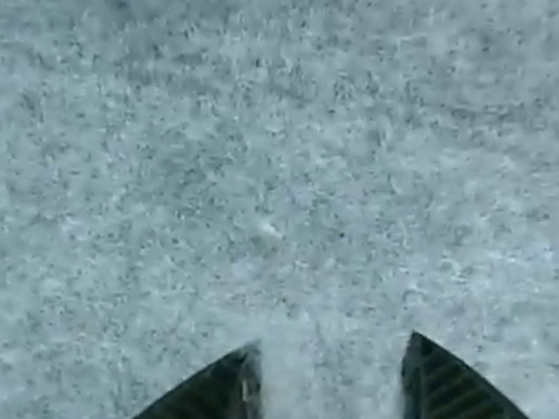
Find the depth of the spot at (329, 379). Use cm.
15.6 centimeters.
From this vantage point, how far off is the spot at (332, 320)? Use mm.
154 millimeters.
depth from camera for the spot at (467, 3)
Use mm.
141 millimeters.
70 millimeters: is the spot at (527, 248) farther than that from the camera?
Yes.
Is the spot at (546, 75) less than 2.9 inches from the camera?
No.
